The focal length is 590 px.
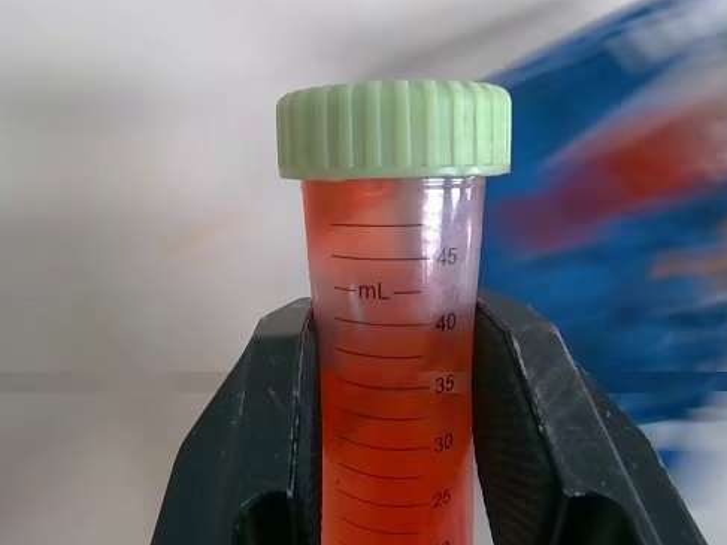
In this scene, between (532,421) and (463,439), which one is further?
(463,439)

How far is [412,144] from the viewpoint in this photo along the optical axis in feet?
0.247

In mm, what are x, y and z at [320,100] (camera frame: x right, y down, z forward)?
(-6, -23, 77)

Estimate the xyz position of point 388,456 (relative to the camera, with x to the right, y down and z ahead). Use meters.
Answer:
(0.004, 0.027, 0.087)

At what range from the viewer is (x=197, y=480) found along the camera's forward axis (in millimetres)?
60

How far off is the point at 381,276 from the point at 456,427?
0.026m

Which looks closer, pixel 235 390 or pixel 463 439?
pixel 235 390

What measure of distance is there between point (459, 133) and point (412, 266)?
0.019 meters

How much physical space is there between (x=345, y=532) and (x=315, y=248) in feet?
0.149

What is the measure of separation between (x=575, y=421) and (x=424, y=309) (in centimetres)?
2.5

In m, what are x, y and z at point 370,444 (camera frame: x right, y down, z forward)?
(0.001, 0.025, 0.088)

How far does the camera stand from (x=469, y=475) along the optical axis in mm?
95

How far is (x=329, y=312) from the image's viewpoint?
0.284ft

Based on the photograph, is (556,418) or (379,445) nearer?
(556,418)

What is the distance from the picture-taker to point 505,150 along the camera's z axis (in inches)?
3.34

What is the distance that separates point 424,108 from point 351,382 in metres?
0.040

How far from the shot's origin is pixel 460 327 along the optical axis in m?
0.086

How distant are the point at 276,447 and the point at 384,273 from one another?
2.9 cm

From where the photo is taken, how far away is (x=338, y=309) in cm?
8.5

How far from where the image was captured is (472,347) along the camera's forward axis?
8.9 centimetres

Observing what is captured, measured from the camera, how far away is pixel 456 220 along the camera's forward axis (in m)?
0.082
